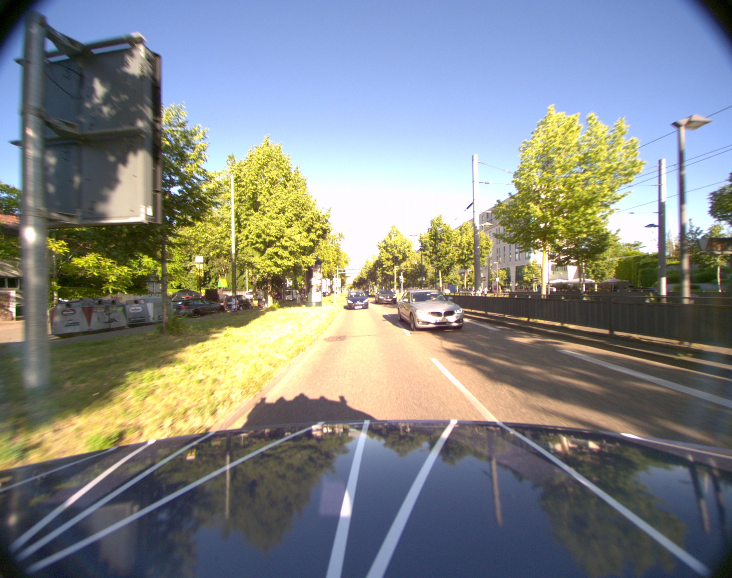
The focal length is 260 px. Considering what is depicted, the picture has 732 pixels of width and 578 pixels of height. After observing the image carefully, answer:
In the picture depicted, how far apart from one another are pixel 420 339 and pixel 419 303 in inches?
112

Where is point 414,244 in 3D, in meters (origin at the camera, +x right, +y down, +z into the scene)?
(6.79, -6.88, 37.40)

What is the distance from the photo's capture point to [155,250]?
7.98 meters

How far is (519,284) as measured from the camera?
2560 inches

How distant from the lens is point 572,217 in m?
7.72

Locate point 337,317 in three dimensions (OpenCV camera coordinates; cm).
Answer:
(-177, 150, 1521)

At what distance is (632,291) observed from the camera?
1700 cm

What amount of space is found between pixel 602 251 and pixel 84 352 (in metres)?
26.9

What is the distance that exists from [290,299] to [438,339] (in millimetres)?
33725

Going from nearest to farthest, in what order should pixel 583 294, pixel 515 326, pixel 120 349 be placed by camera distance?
pixel 120 349 < pixel 515 326 < pixel 583 294

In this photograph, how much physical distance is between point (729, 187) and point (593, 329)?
13303 mm

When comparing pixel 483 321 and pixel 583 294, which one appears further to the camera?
pixel 583 294

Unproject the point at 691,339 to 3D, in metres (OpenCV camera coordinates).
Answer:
(6.09, 0.89, 4.82)

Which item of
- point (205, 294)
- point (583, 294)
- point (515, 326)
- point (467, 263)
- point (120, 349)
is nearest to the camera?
point (120, 349)

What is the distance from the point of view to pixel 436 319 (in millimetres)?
9823

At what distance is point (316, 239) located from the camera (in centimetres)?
1836

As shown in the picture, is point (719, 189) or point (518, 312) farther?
point (719, 189)

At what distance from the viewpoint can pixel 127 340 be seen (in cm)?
822

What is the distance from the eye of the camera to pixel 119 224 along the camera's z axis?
12.5 ft

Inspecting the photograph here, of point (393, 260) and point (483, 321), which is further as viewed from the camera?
point (393, 260)

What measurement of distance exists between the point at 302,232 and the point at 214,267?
159 feet

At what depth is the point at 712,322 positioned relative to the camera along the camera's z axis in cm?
455

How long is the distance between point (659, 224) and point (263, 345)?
22.0 m
